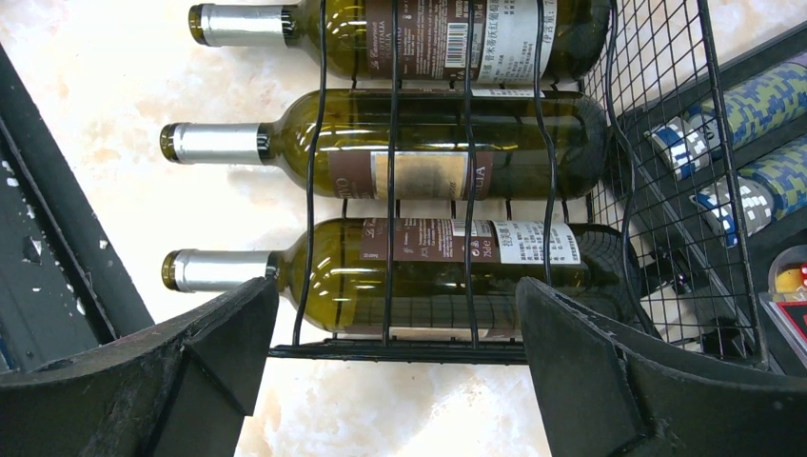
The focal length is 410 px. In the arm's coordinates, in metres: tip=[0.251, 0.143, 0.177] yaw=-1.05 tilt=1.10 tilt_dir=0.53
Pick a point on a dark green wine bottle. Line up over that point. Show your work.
Dark green wine bottle: pixel (348, 273)
Where the gripper would land: (397, 303)
Offset right in the picture ~ -0.029 m
Offset up in the picture ~ 0.017 m
Picture right, in the arm's axes = (cos(yaw), sin(yaw)) = (cos(-1.05), sin(-1.05)) = (0.498, -0.867)
Picture up, in the arm's axes = (-sin(yaw), cos(yaw)) = (0.867, 0.498)
Move = offset right * picture right + offset up * picture up = -0.029 * (0.498, -0.867) + 0.017 * (0.867, 0.498) = (0.000, 0.034) m
Goal = tip + move = (0.251, 0.143) + (0.000, 0.034) = (0.251, 0.177) m
Distance to move = sqrt(0.000**2 + 0.034**2) = 0.034 m
Lined up before moving (within 0.02 m)? 0.034 >= 0.02, so no
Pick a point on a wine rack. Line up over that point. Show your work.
Wine rack: pixel (732, 313)
Where the gripper would land: (397, 303)
Offset right in the picture ~ 0.209 m
Offset up in the picture ~ -0.005 m
Picture right, in the arm's axes = (cos(yaw), sin(yaw)) = (cos(-1.05), sin(-1.05)) = (0.498, -0.867)
Picture up, in the arm's axes = (-sin(yaw), cos(yaw)) = (0.867, 0.498)
Move = offset right * picture right + offset up * picture up = 0.209 * (0.498, -0.867) + (-0.005) * (0.867, 0.498) = (0.100, -0.184) m
Goal = tip + move = (0.251, 0.143) + (0.100, -0.184) = (0.351, -0.041) m
Distance to move = sqrt(0.100**2 + (-0.184)**2) = 0.209 m
Lined up before moving (within 0.02 m)? 0.209 >= 0.02, so no
